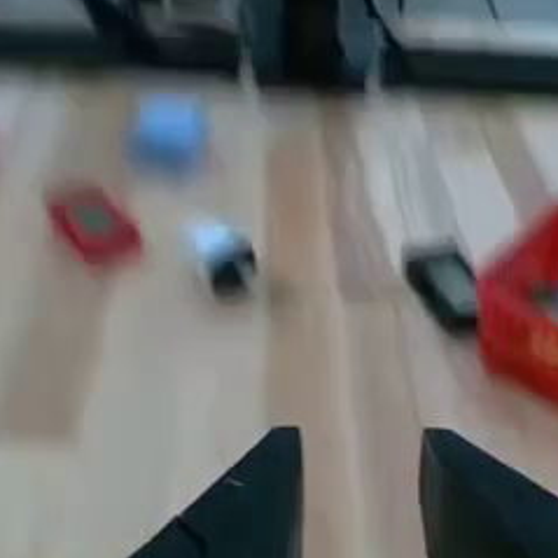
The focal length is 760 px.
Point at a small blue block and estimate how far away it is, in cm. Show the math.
Location: (166, 141)
Edge pixels: (137, 123), (203, 138)
Size in pixels = sqrt((203 - 137)^2 + (138 - 123)^2) = 68 px
Physical size ≈ 4.6 cm
Distance = focal length * physical size / size in pixels = 760 * 4.6 / 68 = 51.4 cm
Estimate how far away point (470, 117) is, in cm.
63.4
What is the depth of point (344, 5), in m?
0.621
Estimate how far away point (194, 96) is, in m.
0.623
